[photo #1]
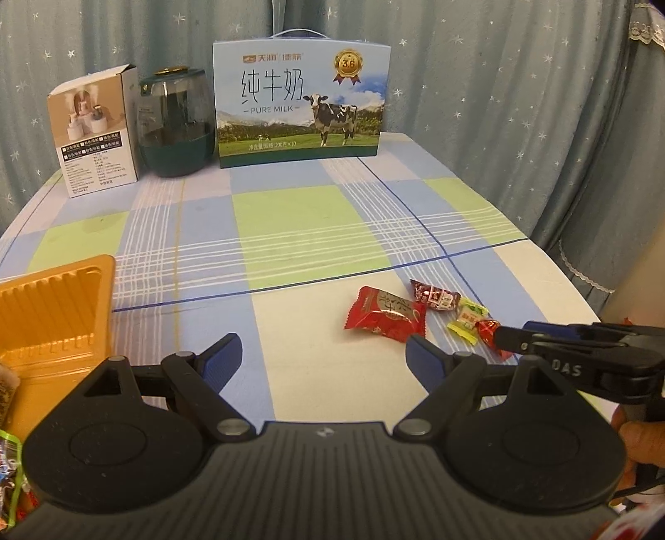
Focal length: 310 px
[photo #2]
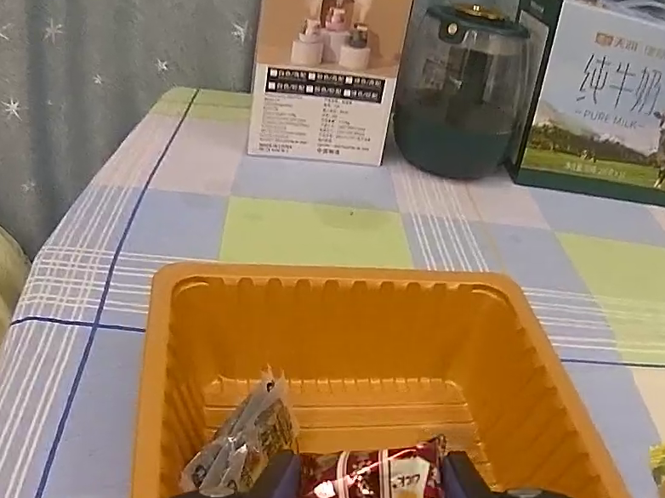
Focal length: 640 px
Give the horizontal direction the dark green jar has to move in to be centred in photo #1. right
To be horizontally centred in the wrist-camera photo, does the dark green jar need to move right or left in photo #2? left
